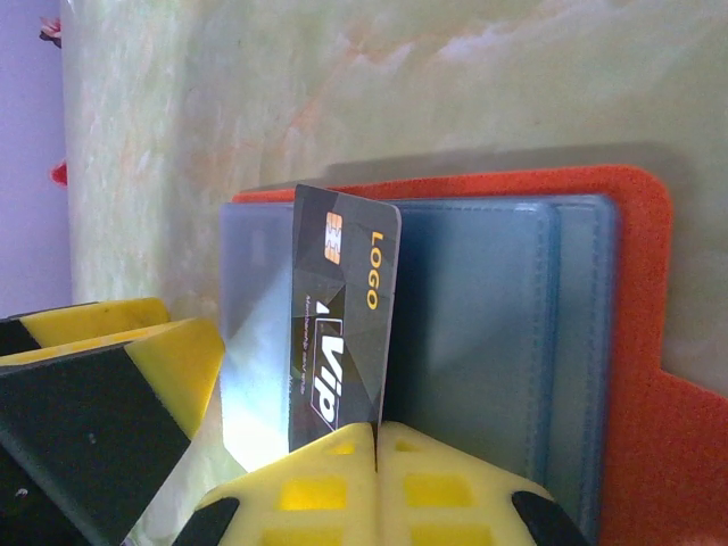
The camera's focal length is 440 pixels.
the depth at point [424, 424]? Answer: Estimated at 9.7cm.
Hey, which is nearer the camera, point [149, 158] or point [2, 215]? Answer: The closer one is point [149, 158].
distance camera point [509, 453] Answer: 8.1cm, roughly.
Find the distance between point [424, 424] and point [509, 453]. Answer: About 2.1cm, straight-line.
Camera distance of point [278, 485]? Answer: The depth is 6.9cm.
